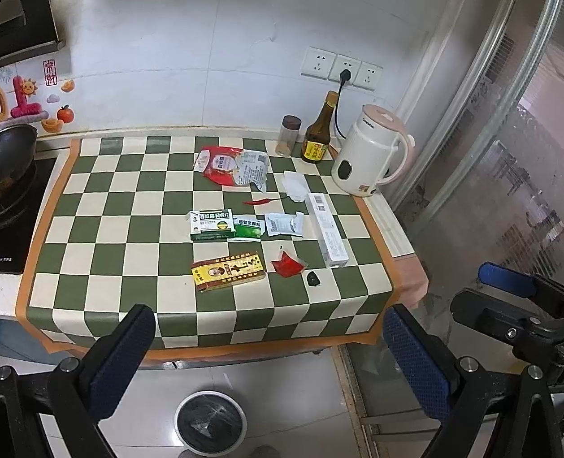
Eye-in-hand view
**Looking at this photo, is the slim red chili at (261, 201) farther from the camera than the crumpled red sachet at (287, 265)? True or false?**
True.

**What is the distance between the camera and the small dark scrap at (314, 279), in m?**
0.598m.

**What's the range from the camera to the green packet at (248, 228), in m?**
0.644m.

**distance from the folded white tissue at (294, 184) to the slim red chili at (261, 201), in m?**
0.124m.

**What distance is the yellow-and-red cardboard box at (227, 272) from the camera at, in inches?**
21.2in.

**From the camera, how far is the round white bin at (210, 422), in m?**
0.914m.

